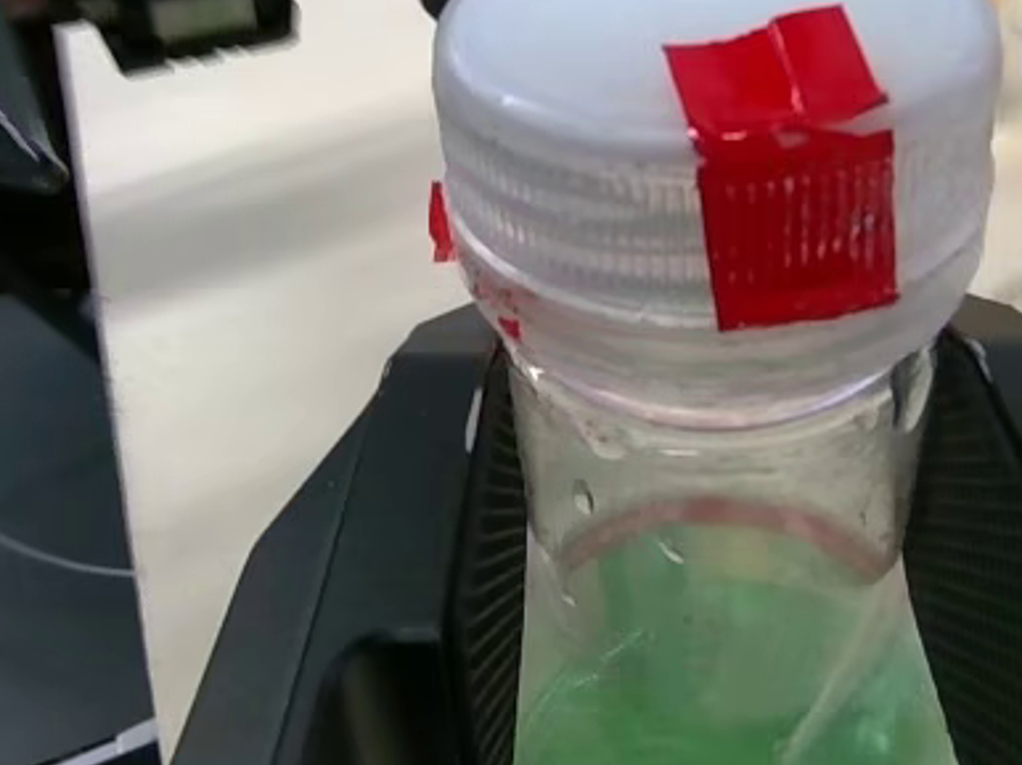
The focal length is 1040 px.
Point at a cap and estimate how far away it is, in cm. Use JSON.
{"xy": [718, 141], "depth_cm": 5.7}
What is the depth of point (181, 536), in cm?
28.1
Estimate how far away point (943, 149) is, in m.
0.06
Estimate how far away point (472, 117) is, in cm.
6.4
